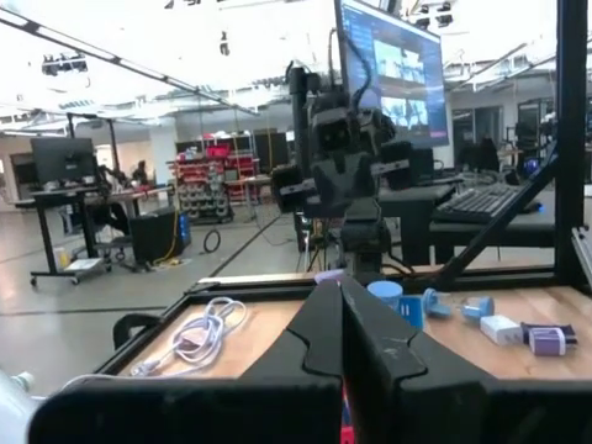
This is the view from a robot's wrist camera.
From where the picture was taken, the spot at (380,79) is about 1.14 m away.
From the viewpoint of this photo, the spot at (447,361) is 0.06 m away.
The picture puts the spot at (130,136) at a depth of 5.25 m.
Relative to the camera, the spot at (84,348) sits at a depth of 2.55 m.
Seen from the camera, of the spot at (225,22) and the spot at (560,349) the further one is the spot at (225,22).
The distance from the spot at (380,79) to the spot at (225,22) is 4.40 m.
